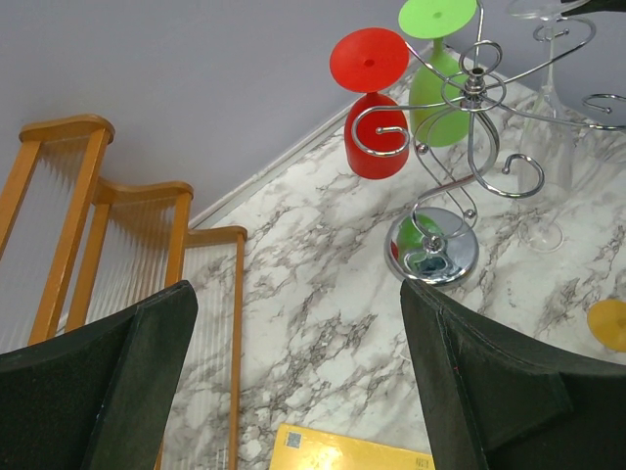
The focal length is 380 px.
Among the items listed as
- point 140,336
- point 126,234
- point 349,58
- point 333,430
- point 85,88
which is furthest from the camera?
point 126,234

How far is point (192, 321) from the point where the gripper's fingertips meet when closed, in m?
0.04

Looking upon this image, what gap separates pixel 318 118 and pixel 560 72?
0.48m

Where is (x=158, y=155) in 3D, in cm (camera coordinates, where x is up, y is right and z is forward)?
(13.2, -24.6, 59.4)

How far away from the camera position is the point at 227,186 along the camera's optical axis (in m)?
0.74

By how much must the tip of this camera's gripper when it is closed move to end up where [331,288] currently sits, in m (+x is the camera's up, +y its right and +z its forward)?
(-0.059, 0.031, 0.471)

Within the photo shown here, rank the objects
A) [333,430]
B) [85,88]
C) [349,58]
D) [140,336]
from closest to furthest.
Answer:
[140,336], [349,58], [85,88], [333,430]

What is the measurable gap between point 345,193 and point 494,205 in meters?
0.26

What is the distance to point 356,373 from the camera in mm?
552

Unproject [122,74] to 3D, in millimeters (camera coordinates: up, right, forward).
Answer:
(211, -248, 485)

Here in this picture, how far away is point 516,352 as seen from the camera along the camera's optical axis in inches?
3.03

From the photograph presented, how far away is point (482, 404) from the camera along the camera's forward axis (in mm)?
80

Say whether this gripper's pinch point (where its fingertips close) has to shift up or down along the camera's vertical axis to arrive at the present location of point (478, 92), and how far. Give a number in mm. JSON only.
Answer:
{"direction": "up", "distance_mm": 151}

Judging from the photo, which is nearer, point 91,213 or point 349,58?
point 349,58

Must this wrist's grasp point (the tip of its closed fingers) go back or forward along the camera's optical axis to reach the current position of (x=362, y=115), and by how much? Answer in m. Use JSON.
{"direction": "forward", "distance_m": 0.270}

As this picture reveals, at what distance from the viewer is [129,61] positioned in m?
0.48

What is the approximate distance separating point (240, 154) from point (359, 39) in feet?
1.26

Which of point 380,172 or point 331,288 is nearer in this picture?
point 380,172

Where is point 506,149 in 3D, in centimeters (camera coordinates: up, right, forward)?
(16.7, 34.9, 70.2)

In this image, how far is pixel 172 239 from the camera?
51.5 cm

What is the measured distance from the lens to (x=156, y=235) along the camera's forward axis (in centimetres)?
64.2

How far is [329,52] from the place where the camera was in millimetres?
693

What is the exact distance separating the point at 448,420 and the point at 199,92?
1.910ft

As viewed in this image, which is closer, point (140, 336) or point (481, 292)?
point (140, 336)

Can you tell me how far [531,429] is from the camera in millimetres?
62

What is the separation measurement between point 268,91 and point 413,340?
0.61 m

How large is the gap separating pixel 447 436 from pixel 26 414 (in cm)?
9.4
